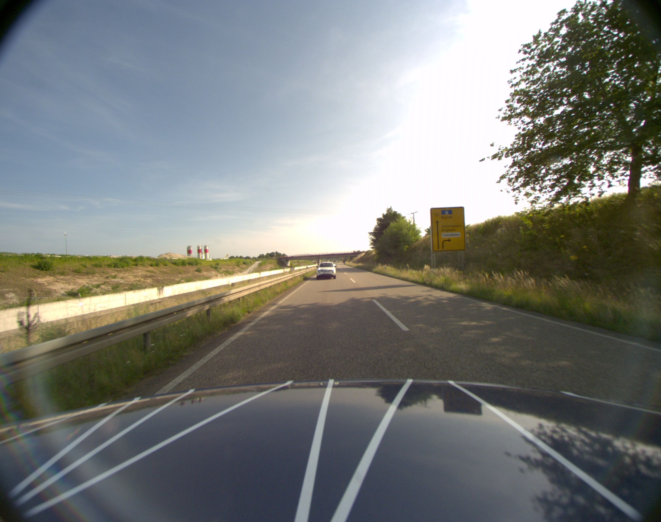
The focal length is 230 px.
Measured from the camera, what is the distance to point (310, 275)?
84.7 feet

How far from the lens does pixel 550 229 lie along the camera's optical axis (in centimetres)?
1320

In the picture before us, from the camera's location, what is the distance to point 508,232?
56.2 feet

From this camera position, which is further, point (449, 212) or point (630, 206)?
point (449, 212)

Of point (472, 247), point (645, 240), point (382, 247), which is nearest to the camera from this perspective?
point (645, 240)

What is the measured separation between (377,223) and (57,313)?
53617mm

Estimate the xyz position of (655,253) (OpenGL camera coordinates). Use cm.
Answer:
(1060, 33, -762)

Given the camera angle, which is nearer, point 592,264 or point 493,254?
point 592,264

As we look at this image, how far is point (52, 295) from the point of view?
3336 cm

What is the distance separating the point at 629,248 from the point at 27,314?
44543mm

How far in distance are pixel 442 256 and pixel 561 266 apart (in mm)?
12074

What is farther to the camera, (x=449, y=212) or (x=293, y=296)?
(x=449, y=212)

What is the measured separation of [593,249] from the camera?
10000 mm

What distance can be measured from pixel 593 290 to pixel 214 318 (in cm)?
1242

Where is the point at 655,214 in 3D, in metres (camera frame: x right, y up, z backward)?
(13.14, 1.97, -9.43)

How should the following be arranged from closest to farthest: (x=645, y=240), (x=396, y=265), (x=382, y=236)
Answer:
(x=645, y=240) → (x=396, y=265) → (x=382, y=236)

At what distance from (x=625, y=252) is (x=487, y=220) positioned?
1349cm

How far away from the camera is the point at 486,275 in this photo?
13.6 metres

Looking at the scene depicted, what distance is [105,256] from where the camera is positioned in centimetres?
5336

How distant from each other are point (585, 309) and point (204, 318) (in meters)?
9.21

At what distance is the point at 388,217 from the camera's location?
53954mm

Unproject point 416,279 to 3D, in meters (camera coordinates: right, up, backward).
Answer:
(5.91, -1.12, -16.21)

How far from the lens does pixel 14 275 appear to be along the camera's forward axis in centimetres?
3411
